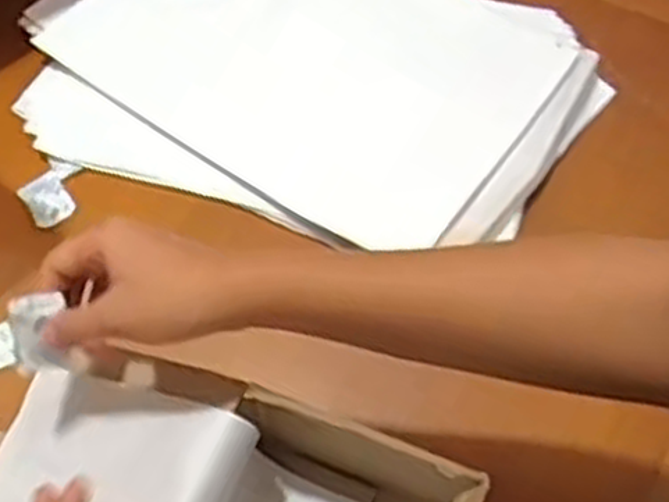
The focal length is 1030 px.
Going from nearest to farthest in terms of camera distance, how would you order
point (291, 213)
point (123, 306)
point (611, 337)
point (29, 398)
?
point (611, 337)
point (123, 306)
point (29, 398)
point (291, 213)

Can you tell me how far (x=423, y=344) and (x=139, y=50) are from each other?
0.393 m

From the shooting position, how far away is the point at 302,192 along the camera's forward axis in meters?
0.706

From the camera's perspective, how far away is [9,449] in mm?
575

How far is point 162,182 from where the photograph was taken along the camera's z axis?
2.401ft

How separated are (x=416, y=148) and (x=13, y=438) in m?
0.331

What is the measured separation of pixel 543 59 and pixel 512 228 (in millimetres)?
138

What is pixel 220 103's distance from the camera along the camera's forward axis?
74.5cm

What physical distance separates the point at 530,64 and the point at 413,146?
0.111 meters

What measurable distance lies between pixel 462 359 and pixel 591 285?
76 mm

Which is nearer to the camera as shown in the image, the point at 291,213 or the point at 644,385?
the point at 644,385

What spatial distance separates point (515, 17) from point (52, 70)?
354 millimetres

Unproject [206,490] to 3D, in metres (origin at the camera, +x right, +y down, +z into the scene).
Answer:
(-0.066, 0.124, 0.534)

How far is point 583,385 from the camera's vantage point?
45.6cm

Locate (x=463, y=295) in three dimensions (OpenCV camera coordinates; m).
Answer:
(0.058, 0.020, 0.462)

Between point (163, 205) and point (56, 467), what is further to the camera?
point (163, 205)

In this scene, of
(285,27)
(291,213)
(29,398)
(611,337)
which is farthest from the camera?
(285,27)

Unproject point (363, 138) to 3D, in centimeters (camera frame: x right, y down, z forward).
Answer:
(2.1, -8.0, 72.8)

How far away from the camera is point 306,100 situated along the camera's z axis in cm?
74.7

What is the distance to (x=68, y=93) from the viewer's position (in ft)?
2.477

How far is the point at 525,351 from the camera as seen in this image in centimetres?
45.1

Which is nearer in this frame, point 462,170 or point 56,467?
point 56,467

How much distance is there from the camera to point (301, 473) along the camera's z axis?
2.023 ft
